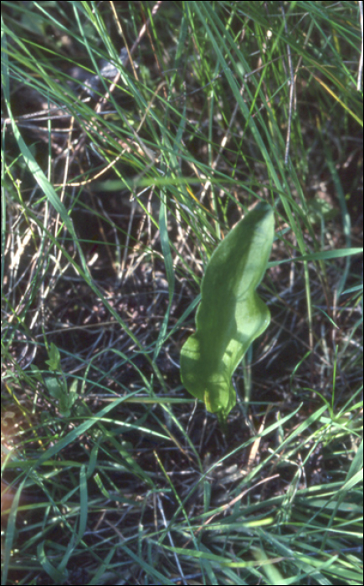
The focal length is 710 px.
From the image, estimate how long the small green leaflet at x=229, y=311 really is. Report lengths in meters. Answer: ~0.088 meters
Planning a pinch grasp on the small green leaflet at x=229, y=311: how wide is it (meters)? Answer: ~0.029 meters
